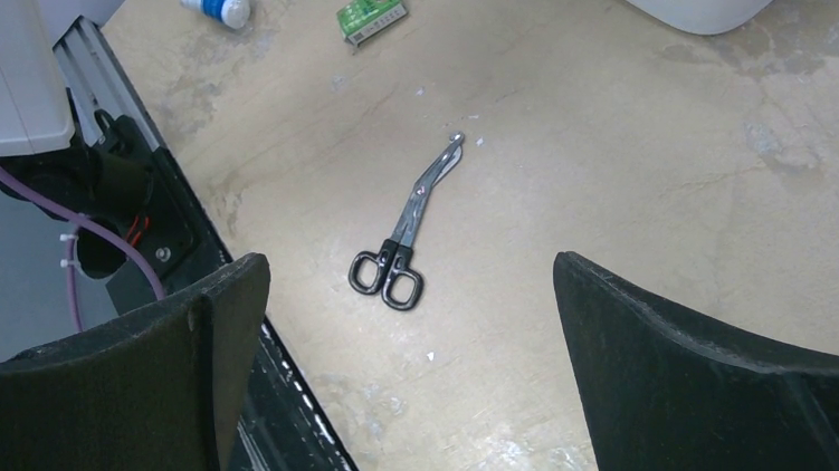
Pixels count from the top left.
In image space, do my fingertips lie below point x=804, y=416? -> no
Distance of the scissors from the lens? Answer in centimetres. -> 38.0 cm
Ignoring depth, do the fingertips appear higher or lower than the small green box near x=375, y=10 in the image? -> lower
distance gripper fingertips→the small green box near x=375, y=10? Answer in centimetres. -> 33.0 cm
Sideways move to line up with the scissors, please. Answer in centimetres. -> left: 1.7 cm
